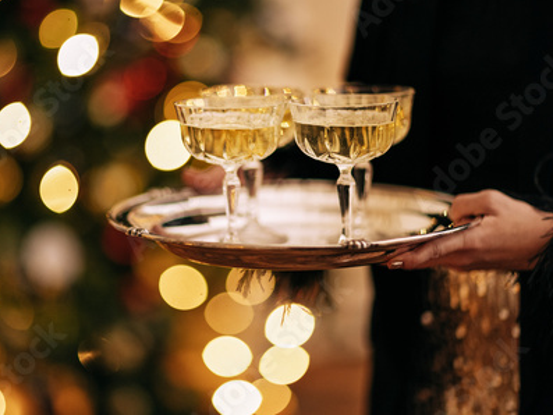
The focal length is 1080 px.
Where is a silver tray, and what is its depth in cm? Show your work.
Position in the image: (291, 222)
Opposite edges: (113, 224), (470, 224)
Apparent span = 470 - 113 = 357 px
Real span ~ 36.0 cm
Depth = focal length * real span / apparent span = 1080 * 36.0 / 357 = 108.9 cm
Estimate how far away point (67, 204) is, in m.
1.462
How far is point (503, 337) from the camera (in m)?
1.115
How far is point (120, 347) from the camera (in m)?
1.519
